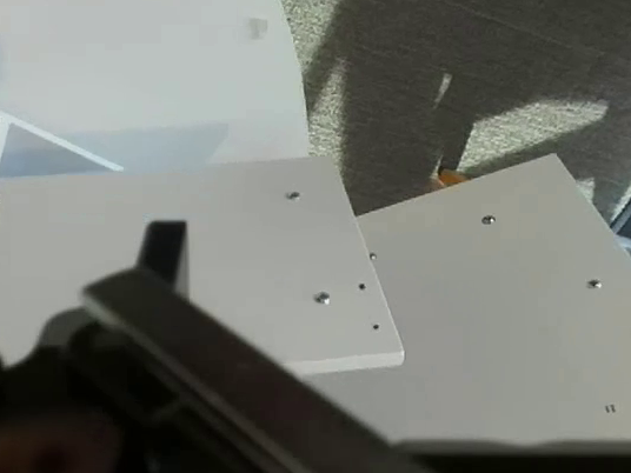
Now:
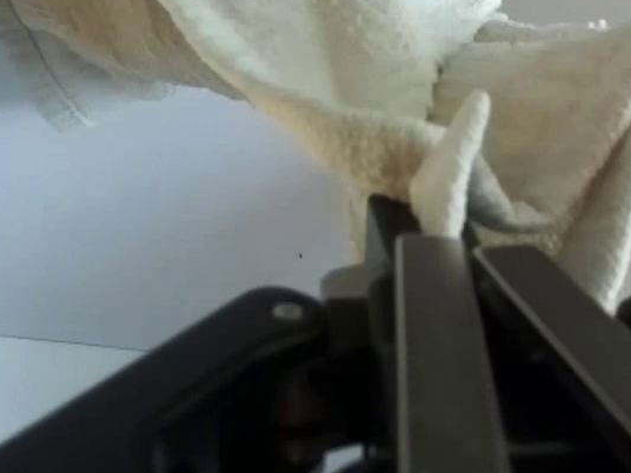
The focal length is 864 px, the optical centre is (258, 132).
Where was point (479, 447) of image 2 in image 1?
on the gripper
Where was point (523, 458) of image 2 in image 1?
on the gripper
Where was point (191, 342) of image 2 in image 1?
on the gripper
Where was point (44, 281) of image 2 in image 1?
out of view
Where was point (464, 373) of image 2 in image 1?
on the gripper
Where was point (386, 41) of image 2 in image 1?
out of view
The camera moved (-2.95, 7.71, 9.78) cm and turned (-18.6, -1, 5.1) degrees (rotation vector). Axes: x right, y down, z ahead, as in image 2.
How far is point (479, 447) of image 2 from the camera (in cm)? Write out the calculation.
In image 1: it moves with the camera, so can't triangulate
Depth by eye: about 8.4 cm
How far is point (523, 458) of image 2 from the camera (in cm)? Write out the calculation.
In image 1: it moves with the camera, so can't triangulate
Depth by eye: about 8.6 cm
